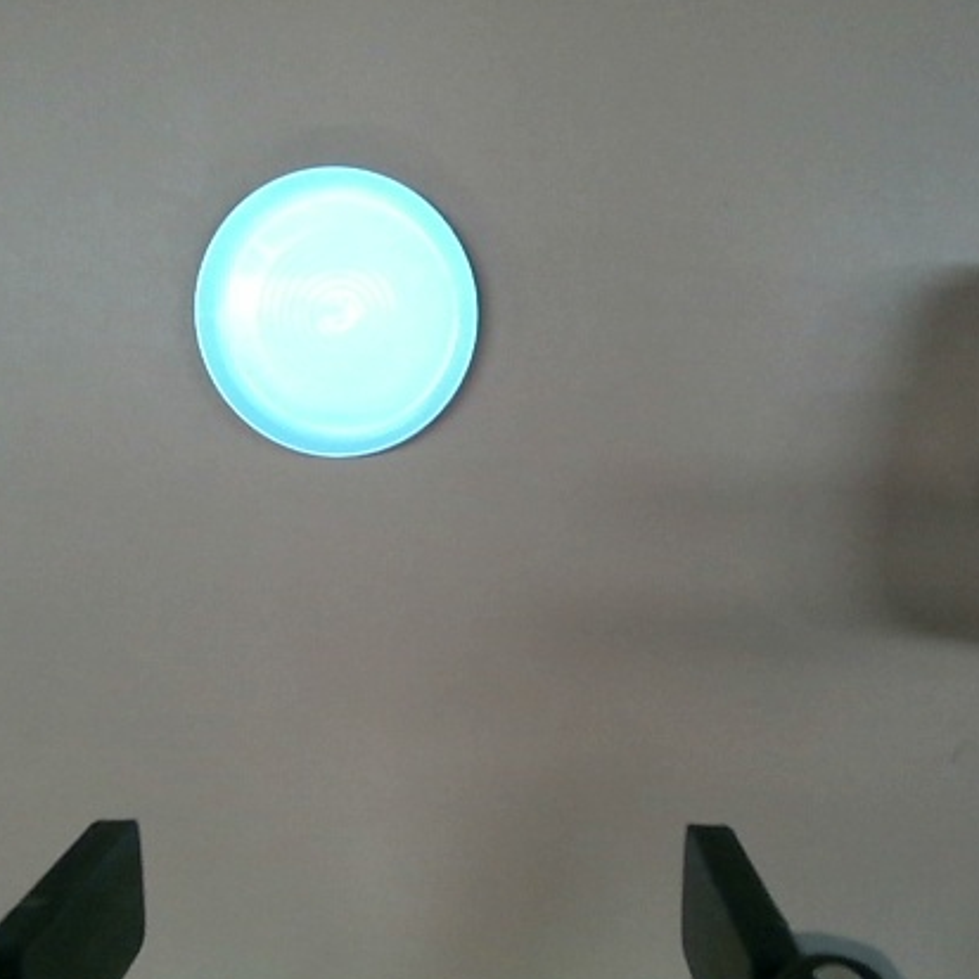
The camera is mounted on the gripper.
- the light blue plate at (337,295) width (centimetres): 18
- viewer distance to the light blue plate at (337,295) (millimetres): 607
